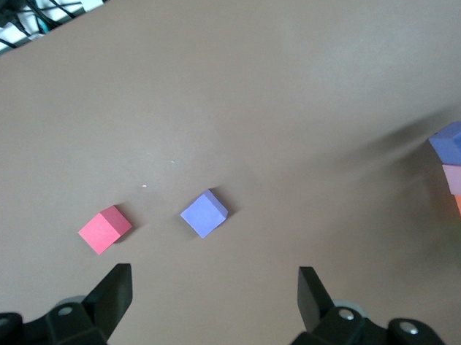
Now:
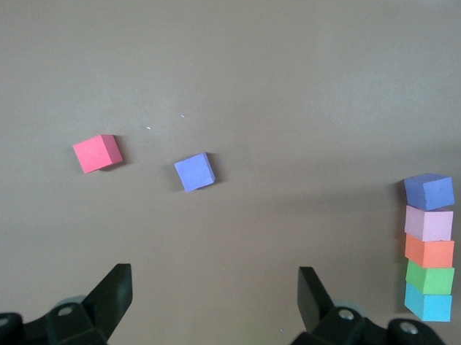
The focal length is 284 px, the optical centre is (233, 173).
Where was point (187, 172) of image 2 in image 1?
[196, 218]
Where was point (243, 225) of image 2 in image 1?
[274, 247]
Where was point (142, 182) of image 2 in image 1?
[158, 241]
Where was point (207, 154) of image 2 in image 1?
[210, 190]
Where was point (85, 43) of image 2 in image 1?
[56, 128]
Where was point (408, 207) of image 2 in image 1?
[444, 167]
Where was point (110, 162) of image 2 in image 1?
[118, 235]
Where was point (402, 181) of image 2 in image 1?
[428, 141]
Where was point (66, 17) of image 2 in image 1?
[30, 111]
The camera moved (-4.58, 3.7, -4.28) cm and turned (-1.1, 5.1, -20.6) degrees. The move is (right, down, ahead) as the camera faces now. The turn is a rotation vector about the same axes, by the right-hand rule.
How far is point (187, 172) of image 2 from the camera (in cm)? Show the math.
In image 1: (196, 218)
Lens distortion: small
Without the rotation = (196, 218) rotated by (1.1, -5.1, 20.6) degrees = (158, 193)
Parallax in x = 158 − 187 = -29 px
Pixels from centre = 158 − 233 = -75 px
Depth = (focal length × move right − pixels from centre × move ahead) / parallax = (284 × (-4.58) − (-75) × (-4.28)) / (-29) = (-1300.72 − 321) / (-29) = -1621.72 / (-29) = 55.9 cm
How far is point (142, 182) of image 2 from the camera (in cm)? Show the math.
In image 1: (158, 241)
Lens distortion: small
Without the rotation = (158, 241) rotated by (1.1, -5.1, 20.6) degrees = (112, 201)
Parallax in x = 112 − 142 = -30 px
Pixels from centre = 112 − 233 = -121 px
Depth = (focal length × move right − pixels from centre × move ahead) / parallax = (284 × (-4.58) − (-121) × (-4.28)) / (-30) = (-1300.72 − 517.88) / (-30) = -1818.6 / (-30) = 60.6 cm
